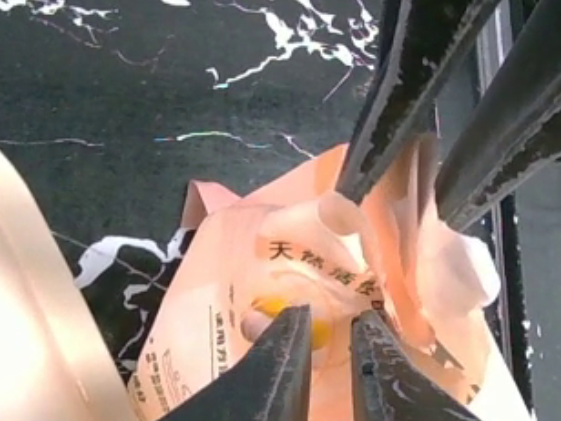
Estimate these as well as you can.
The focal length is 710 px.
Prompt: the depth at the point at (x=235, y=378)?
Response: 103 mm

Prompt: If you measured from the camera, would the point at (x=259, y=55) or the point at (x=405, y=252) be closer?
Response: The point at (x=405, y=252)

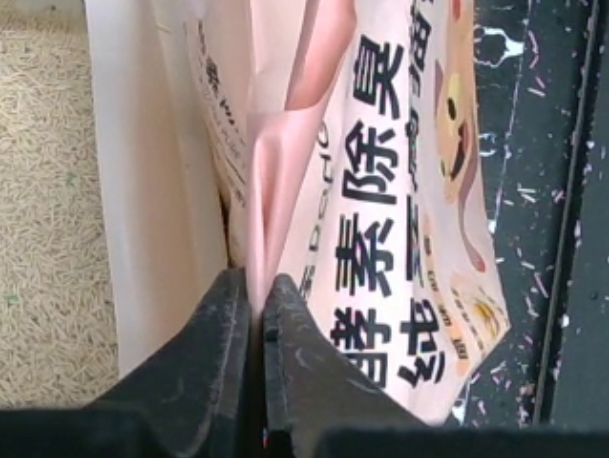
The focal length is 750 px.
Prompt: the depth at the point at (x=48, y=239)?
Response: 383 mm

